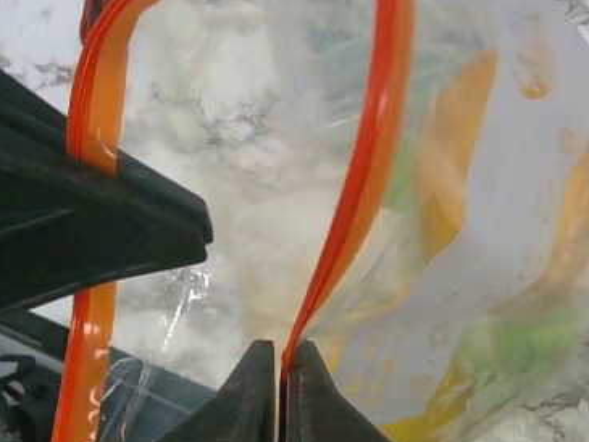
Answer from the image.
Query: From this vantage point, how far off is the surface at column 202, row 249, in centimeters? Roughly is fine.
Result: Roughly 17 centimeters from the viewpoint.
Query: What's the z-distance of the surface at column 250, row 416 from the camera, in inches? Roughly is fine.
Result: 4 inches, roughly.
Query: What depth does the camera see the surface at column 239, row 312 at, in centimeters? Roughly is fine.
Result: Somewhere near 46 centimeters.
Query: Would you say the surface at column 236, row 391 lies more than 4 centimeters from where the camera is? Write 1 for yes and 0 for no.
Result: 1
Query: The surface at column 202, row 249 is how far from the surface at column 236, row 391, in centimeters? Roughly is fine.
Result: Best guess: 7 centimeters.
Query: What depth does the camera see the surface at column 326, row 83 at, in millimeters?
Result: About 429 millimeters from the camera.
